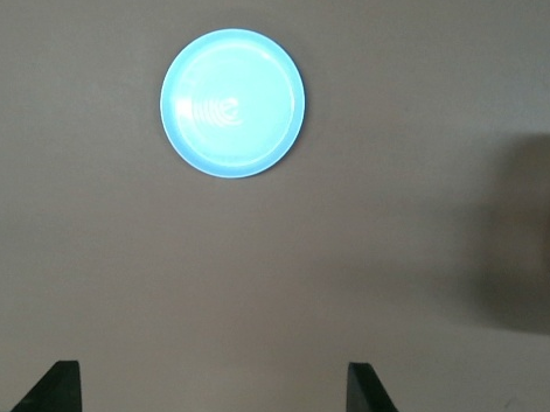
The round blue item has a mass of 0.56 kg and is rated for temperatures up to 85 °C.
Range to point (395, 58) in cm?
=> That's 57.9 cm.
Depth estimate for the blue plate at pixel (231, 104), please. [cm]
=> It's about 58.7 cm away.
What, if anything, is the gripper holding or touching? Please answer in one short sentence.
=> The gripper is not holding or touching anything.
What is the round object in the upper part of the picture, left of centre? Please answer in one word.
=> Plate
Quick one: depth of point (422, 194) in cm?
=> Close to 59.9 cm.
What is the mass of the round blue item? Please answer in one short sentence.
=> The mass of the round blue item is 0.56 kg.
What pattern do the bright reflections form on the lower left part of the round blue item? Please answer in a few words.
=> Curved, rippled bands
